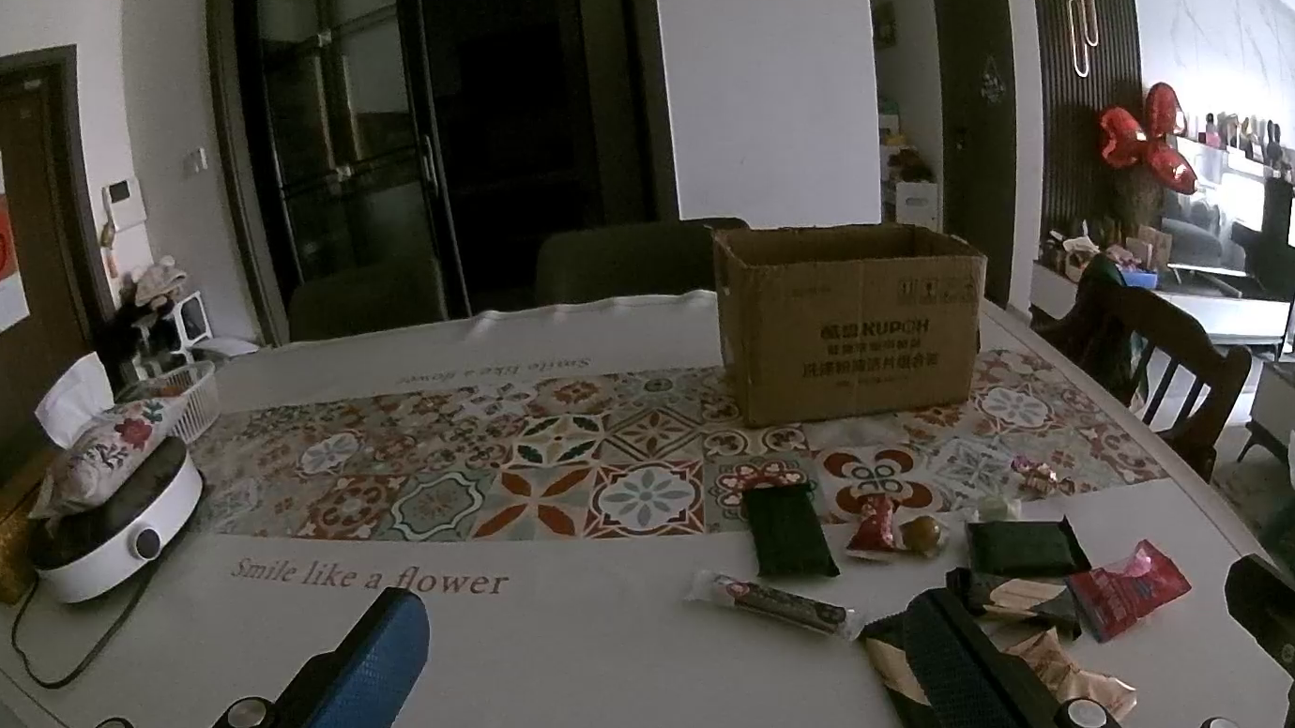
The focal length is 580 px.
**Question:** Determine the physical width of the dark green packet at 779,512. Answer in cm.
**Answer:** Around 4.7 centimetres across.

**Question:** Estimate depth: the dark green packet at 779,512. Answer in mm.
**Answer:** Roughly 399 millimetres.

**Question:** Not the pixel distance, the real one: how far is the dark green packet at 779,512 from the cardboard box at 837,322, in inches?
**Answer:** Around 6.8 inches, point to point.

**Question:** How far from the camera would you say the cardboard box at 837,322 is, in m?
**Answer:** Roughly 0.460 metres from the viewpoint.

